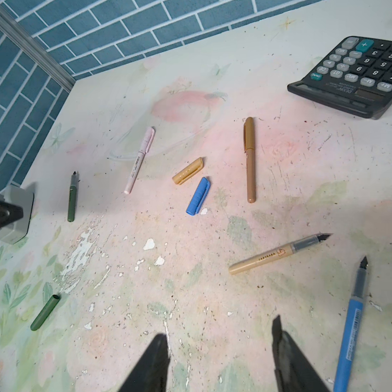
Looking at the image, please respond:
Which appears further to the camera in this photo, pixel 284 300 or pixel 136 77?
pixel 136 77

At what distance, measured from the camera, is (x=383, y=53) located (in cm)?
30.6

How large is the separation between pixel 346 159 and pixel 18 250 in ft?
2.115

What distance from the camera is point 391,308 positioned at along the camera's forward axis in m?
0.204

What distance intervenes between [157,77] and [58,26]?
314 millimetres

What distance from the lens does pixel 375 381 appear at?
0.188 m

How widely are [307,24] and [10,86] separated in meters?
0.759

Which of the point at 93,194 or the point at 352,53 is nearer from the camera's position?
the point at 352,53

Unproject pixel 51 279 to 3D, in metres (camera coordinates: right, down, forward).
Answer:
(-0.260, 0.143, 0.454)

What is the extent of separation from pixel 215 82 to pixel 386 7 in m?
0.290

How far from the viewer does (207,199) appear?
361 millimetres

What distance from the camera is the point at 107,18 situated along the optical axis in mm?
611

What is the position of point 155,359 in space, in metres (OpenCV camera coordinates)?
(-0.013, 0.050, 0.077)

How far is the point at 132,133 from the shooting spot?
537 mm

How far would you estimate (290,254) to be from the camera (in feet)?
0.882

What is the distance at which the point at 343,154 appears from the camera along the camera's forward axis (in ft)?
0.951

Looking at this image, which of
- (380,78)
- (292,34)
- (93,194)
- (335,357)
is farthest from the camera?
(93,194)
